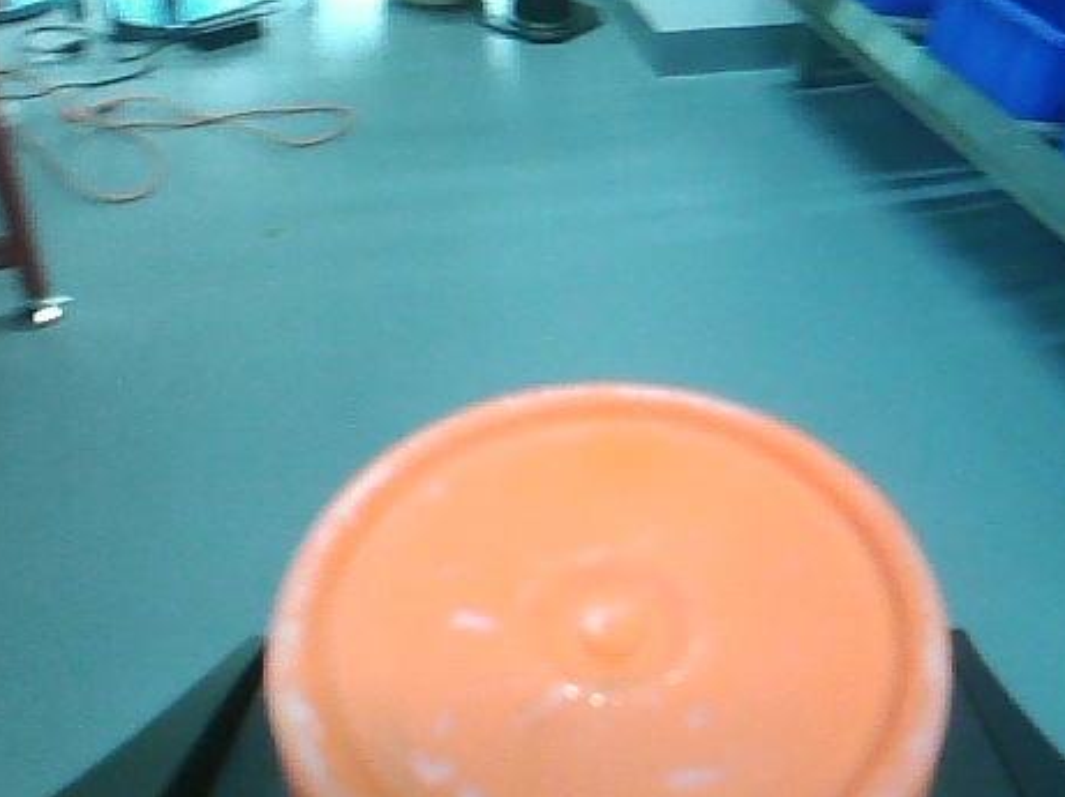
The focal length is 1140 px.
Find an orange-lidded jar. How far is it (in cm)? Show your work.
Position in the image: (608, 664)
Edges: (266, 684), (950, 684)
Size in pixels = 950 - 266 = 684 px
Physical size ≈ 5.3 cm
Distance = focal length × physical size / size in pixels = 1140 × 5.3 / 684 = 8.8 cm
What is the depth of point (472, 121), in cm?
244.3
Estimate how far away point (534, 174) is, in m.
2.289
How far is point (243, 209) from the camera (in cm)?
210.4
